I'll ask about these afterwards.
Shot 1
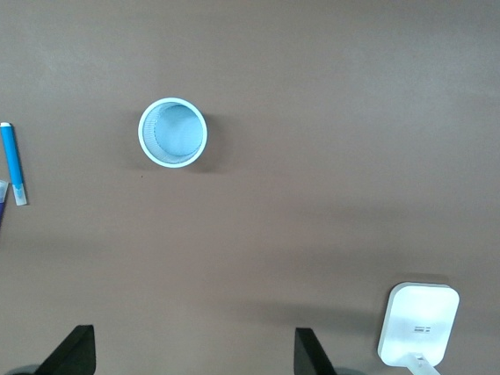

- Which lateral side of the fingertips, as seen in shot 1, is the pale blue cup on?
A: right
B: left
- B
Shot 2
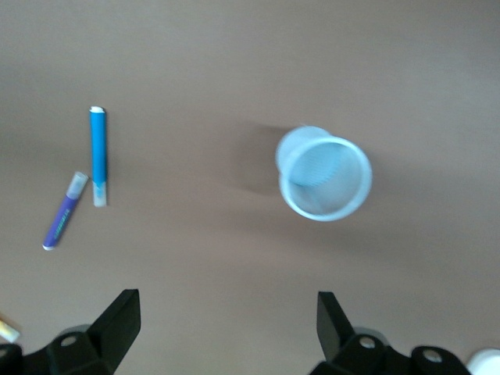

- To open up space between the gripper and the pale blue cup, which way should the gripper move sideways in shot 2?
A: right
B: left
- B
